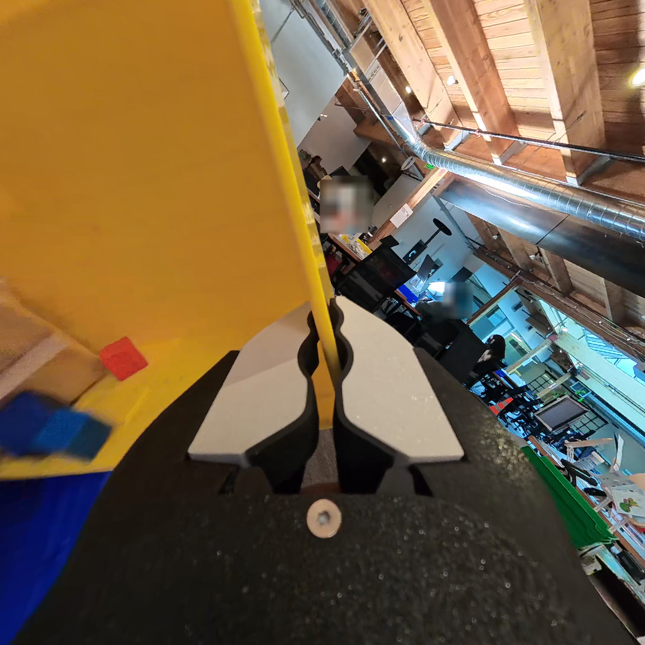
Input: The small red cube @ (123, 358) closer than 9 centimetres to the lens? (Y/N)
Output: N
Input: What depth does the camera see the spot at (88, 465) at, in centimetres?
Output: roughly 15.0 centimetres
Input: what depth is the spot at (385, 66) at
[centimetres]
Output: roughly 468.8 centimetres
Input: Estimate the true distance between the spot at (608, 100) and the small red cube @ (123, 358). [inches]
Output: roughly 177.0 inches
